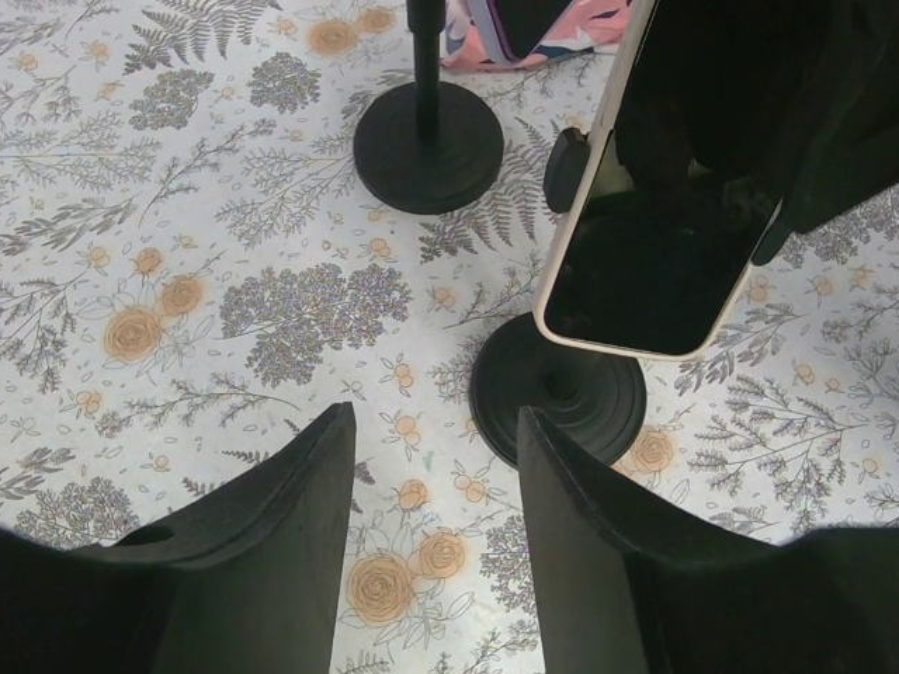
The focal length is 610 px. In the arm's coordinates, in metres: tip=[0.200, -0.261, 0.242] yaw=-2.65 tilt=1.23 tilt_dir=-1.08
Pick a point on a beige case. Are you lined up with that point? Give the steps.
Beige case: pixel (621, 83)
Where the gripper would land if it went straight down: (441, 507)
Offset right in the image ~ 0.056 m
Offset up in the image ~ 0.106 m
Image right, in the arm's axes = (cos(yaw), sin(yaw)) = (cos(-2.65), sin(-2.65)) = (-0.882, -0.472)
Image up, in the arm's axes = (-sin(yaw), cos(yaw)) = (0.472, -0.882)
Move = offset right * image right + offset up * image up = 0.056 * (-0.882, -0.472) + 0.106 * (0.472, -0.882) = (0.001, -0.120) m
Target = tip + move = (0.200, -0.261) + (0.001, -0.120) = (0.201, -0.381) m
Length of the move = sqrt(0.001**2 + (-0.120)**2) = 0.120 m
Lined up (within 0.02 m)? 0.120 >= 0.02, so no
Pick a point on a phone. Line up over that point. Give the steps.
Phone: pixel (670, 216)
Where the gripper would land if it went straight down: (441, 507)
Offset right in the image ~ 0.080 m
Offset up in the image ~ 0.081 m
Image right, in the arm's axes = (cos(yaw), sin(yaw)) = (cos(-2.65), sin(-2.65)) = (-0.882, -0.472)
Image up, in the arm's axes = (-sin(yaw), cos(yaw)) = (0.472, -0.882)
Move = offset right * image right + offset up * image up = 0.080 * (-0.882, -0.472) + 0.081 * (0.472, -0.882) = (-0.032, -0.109) m
Target = tip + move = (0.200, -0.261) + (-0.032, -0.109) = (0.168, -0.370) m
Length of the move = sqrt((-0.032)**2 + (-0.109)**2) = 0.114 m
Lined up before moving (within 0.02 m)? 0.114 >= 0.02, so no
